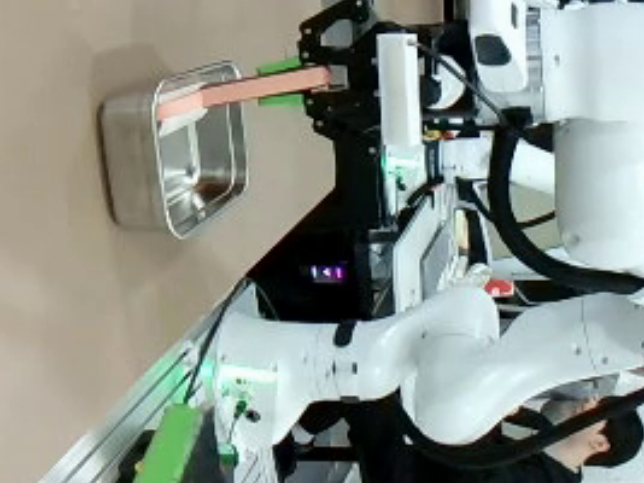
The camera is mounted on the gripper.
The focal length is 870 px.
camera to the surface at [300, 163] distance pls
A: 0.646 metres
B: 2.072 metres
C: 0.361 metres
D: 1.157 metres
D: 1.157 metres
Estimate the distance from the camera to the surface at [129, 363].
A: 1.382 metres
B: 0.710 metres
B: 0.710 metres
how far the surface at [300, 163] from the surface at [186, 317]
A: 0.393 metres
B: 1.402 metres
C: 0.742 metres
A: 0.393 metres
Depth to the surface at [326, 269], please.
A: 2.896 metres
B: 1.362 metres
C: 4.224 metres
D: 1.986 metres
A: 2.896 metres
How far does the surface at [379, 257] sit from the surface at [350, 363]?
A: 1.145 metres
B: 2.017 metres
A: 1.145 metres
